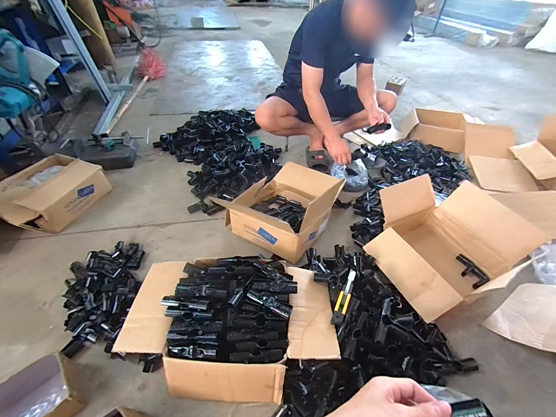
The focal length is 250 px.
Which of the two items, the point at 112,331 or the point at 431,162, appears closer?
the point at 112,331

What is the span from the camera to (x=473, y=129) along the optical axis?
172.9 cm

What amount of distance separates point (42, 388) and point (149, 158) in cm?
111.2

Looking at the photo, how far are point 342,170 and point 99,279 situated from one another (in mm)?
1171

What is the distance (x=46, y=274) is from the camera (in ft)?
2.968

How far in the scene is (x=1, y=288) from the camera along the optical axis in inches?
34.23

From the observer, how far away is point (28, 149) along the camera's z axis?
1.475 m

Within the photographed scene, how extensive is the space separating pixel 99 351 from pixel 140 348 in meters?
0.222

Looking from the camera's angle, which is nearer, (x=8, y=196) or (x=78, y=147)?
(x=8, y=196)

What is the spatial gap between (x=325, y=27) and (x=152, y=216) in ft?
3.990

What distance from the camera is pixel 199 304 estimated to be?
65.8 centimetres

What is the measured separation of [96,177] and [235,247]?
716 millimetres

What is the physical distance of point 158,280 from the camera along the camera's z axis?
741 mm

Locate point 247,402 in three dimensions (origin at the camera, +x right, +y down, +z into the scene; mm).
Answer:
(-81, 513, 655)

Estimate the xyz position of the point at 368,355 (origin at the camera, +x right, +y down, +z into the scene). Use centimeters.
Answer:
(24.4, 39.4, 66.4)

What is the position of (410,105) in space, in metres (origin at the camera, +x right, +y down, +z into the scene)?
(1.180, -0.920, 2.200)

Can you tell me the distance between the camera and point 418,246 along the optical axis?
1.091 meters

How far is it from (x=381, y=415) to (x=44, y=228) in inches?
50.04

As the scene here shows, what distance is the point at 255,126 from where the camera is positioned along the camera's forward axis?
1.729m

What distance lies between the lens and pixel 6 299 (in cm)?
85.1

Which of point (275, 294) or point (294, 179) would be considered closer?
point (275, 294)

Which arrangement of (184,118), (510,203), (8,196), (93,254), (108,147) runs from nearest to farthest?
(93,254)
(8,196)
(510,203)
(108,147)
(184,118)

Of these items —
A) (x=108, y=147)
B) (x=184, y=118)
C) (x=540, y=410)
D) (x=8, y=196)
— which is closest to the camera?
(x=540, y=410)
